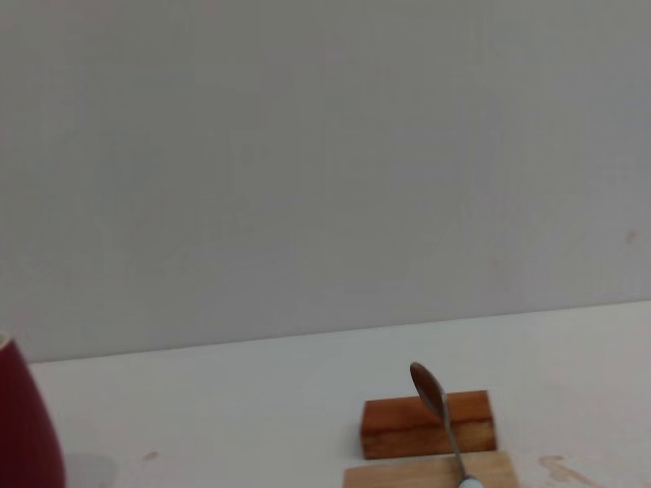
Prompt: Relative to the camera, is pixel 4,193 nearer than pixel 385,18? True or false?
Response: false

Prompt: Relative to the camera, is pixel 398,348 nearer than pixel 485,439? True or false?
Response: false

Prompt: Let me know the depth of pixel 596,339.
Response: 0.376 metres

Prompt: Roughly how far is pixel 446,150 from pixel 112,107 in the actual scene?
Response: 0.230 metres

